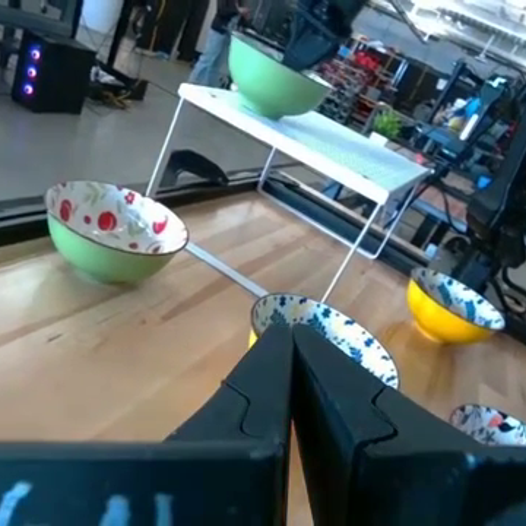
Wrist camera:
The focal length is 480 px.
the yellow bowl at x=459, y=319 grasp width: 100 millimeters.
